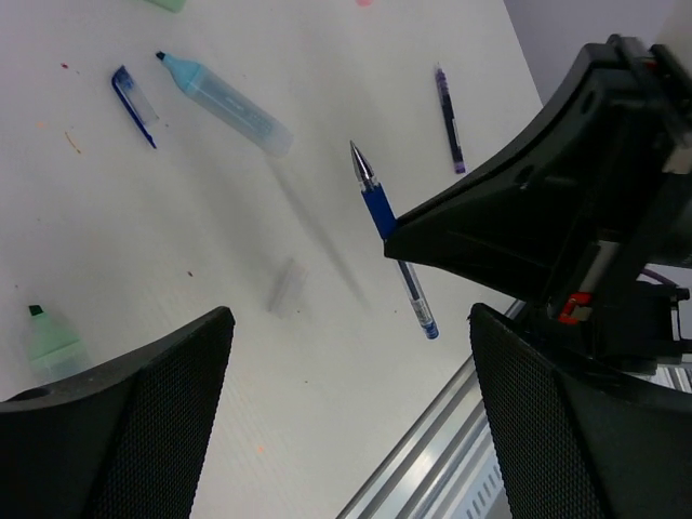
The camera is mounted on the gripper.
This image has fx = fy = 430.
Operator: Starting at the camera, which would the arm touch after the longer straight move, the blue pen at 371,188 or the dark purple pen at 448,112?
Robot: the dark purple pen
Operator: Quick one, camera's view: which side of the dark purple pen at 448,112 is closer to the gripper, left or right?
Robot: left
Operator: To focus on the dark purple pen at 448,112 instead of the blue pen at 371,188, should a photographer set the lens farther or nearer?
Robot: farther
